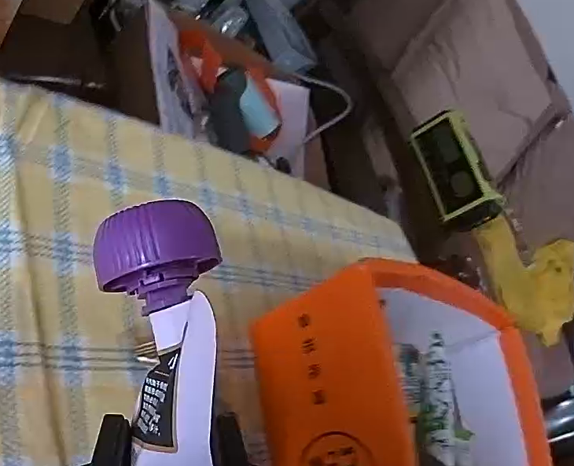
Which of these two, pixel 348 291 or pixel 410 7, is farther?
pixel 410 7

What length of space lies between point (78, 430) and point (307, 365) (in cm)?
10.4

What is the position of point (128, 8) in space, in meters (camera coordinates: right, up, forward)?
(-0.243, 0.392, 0.737)

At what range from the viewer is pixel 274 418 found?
0.718ft

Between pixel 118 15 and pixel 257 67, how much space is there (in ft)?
0.823

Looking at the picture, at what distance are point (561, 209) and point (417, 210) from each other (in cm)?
118.1

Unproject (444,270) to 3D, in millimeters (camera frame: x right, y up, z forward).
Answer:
(208, -43, 615)

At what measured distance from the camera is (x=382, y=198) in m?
0.717

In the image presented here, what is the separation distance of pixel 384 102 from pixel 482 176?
211 mm

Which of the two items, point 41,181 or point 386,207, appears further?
point 386,207

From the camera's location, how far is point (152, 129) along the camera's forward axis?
26.6 centimetres

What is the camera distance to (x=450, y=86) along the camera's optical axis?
89.7 cm

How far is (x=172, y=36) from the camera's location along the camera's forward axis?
23.81 inches

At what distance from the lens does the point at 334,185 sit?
78.4 cm

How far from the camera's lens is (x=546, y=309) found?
1580 millimetres

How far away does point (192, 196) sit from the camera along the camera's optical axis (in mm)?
264

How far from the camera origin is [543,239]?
1548 mm

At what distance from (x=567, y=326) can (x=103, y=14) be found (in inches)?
89.63

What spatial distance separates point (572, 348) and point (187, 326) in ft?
8.184

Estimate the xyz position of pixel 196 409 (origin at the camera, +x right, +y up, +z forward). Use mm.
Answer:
(-18, -36, 94)

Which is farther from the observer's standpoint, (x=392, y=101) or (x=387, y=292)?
(x=392, y=101)

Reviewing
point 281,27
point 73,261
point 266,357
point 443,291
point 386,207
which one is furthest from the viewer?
point 281,27

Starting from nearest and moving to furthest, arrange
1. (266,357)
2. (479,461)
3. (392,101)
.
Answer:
1. (266,357)
2. (479,461)
3. (392,101)
